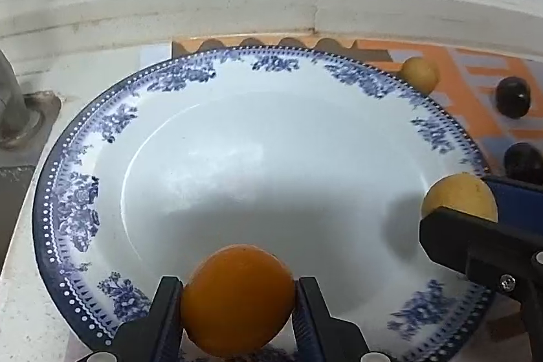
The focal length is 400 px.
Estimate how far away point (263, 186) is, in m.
0.181
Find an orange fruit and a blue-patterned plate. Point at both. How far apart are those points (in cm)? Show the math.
Orange fruit: at (239, 301), depth ≈ 10.3 cm
Blue-patterned plate: at (74, 194), depth ≈ 16.7 cm
Difference across the image ≈ 7.8 cm
Depth difference = 16.7 - 10.3 = 6.4 cm
Distance = √(difference across the image² + depth difference²) = √(7.8² + 6.4²) = 10.1 cm
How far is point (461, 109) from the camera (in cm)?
22.9
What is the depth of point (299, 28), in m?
0.290
